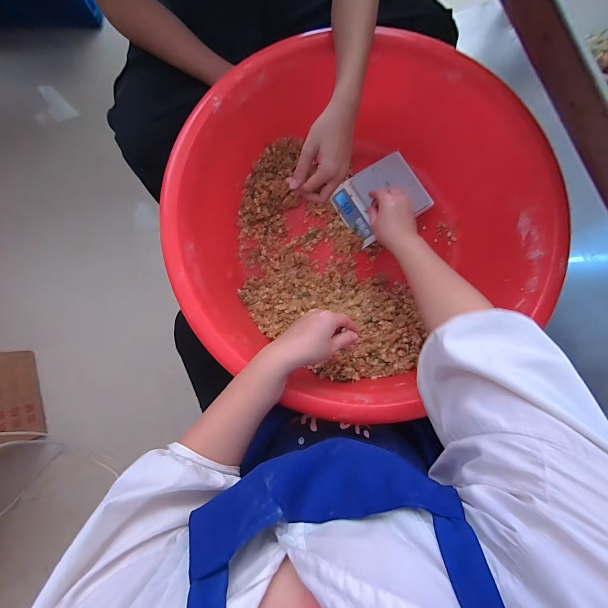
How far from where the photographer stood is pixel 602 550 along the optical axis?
0.147m

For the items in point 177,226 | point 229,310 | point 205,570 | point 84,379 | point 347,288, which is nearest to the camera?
point 205,570

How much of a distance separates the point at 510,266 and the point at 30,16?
194.1cm

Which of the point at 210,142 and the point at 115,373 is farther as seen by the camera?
the point at 115,373

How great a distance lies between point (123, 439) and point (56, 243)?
0.873m

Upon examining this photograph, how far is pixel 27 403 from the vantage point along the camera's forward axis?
38.04 inches

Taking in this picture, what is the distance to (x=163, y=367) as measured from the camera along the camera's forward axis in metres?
1.111

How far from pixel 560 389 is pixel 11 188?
1843mm

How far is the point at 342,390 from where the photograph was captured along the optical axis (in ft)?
1.498

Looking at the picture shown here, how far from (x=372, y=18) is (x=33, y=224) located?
4.833ft

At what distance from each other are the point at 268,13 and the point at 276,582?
3.040 feet

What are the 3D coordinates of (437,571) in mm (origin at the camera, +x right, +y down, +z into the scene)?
(81, 163, 174)

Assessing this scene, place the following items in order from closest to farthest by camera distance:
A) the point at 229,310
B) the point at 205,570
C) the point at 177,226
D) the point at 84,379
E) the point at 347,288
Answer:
the point at 205,570, the point at 177,226, the point at 229,310, the point at 347,288, the point at 84,379

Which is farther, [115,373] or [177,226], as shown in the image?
[115,373]

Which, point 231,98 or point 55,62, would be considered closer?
point 231,98

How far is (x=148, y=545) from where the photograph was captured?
0.265 meters

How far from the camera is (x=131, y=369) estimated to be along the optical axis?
1102 mm

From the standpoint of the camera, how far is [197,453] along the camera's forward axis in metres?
0.340

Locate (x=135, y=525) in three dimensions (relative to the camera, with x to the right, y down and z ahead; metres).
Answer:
(-0.159, 0.209, 0.271)

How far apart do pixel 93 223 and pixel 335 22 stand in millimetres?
1285

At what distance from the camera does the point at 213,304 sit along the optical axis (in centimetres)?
46.6

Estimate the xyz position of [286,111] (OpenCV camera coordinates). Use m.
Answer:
(-0.035, -0.382, 0.570)

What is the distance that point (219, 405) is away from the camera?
0.371 meters
